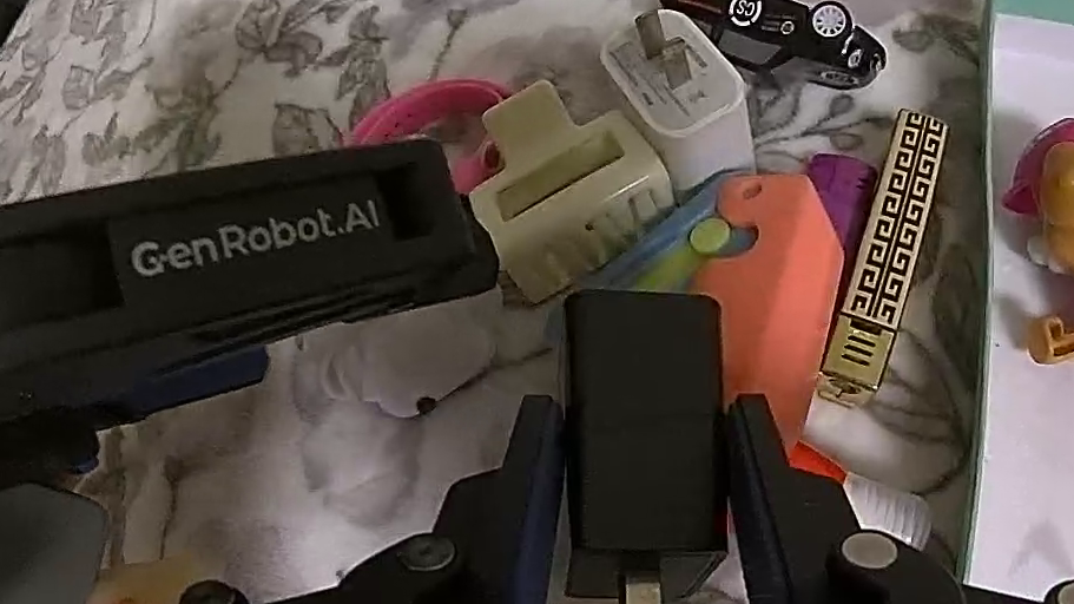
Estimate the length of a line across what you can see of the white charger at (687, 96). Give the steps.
Physical size ≈ 2.9 cm
Edges: (640, 126), (734, 68)
Size in the image = √((734 − 640)² + (126 − 68)²) = 110 px
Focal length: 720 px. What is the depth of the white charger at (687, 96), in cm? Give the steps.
Depth = focal length × physical size ÷ size in the image = 720 × 2.9 ÷ 110 = 19.0 cm
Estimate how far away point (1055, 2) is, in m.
0.193
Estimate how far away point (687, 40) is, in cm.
19.0
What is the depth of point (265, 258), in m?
0.086
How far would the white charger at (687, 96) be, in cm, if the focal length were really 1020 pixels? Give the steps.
Depth = focal length × physical size ÷ size in the image = 1020 × 2.9 ÷ 110 = 26.9 cm
